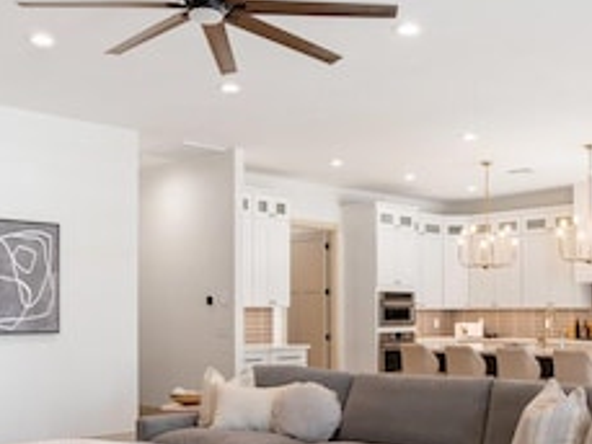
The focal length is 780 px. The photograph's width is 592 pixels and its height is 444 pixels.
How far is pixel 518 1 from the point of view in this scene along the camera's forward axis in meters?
4.20

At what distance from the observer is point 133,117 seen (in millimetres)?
6752

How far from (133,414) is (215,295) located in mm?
1481

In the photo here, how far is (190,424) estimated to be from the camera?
497 cm

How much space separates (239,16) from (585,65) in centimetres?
274

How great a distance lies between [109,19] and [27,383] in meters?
3.25

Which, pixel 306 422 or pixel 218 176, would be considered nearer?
pixel 306 422

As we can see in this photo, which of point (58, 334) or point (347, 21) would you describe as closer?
point (347, 21)

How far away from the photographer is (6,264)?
624cm

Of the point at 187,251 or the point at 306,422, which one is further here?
the point at 187,251

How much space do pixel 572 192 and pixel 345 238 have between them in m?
2.95

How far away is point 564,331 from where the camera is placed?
33.0 feet

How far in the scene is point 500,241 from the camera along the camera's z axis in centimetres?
837

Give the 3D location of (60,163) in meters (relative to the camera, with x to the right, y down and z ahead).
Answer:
(-1.99, -0.47, 6.74)

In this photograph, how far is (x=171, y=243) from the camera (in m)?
8.49

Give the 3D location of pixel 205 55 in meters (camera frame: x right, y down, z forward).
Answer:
(-0.57, -1.04, 5.13)

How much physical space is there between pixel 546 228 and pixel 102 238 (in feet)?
19.0

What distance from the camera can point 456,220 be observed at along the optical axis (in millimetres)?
10813

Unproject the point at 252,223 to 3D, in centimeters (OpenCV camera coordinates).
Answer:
(-47, 4, 854)

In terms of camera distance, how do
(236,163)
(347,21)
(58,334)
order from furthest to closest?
(236,163), (58,334), (347,21)

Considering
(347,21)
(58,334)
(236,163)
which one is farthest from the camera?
(236,163)

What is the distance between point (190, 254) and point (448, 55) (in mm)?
4029

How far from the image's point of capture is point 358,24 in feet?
14.8
